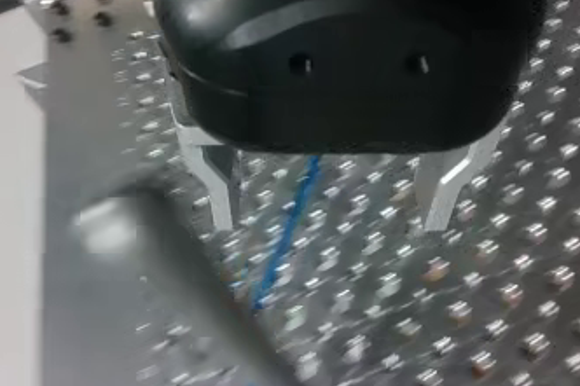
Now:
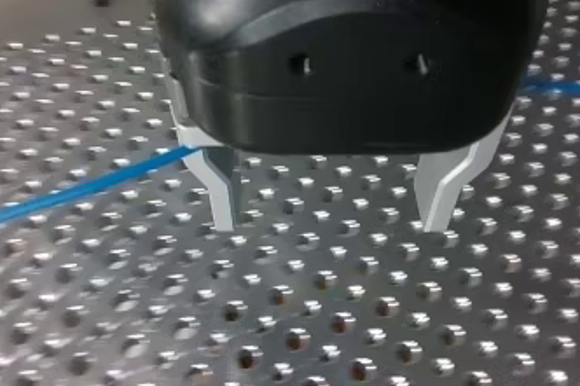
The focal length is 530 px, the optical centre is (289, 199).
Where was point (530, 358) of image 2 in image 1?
out of view
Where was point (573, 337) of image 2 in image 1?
out of view
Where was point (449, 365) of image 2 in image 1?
out of view
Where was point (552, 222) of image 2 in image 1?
out of view
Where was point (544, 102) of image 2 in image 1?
out of view
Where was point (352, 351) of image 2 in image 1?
out of view
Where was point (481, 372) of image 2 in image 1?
out of view
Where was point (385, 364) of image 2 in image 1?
out of view
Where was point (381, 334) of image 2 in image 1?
out of view
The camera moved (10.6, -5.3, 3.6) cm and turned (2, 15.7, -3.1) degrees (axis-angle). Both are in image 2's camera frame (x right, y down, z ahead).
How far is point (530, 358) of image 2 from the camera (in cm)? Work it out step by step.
In image 1: out of view, so can't triangulate
Depth ≈ 21.2 cm
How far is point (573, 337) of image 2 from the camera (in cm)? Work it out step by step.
In image 1: out of view, so can't triangulate
Depth ≈ 21.8 cm
